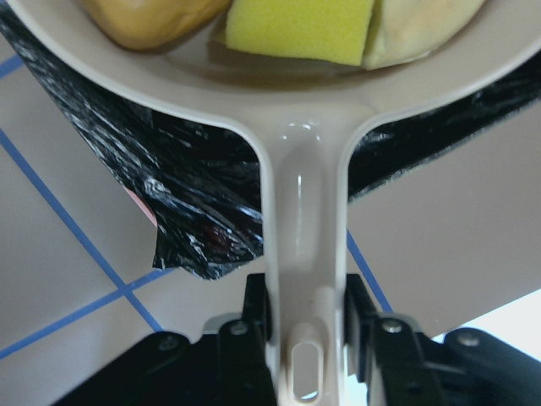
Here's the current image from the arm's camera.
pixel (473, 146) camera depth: 0.394 m
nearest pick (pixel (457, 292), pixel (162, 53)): Pixel (162, 53)
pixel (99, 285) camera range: 0.420 m
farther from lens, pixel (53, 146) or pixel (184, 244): Pixel (53, 146)
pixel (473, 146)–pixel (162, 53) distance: 0.329 m
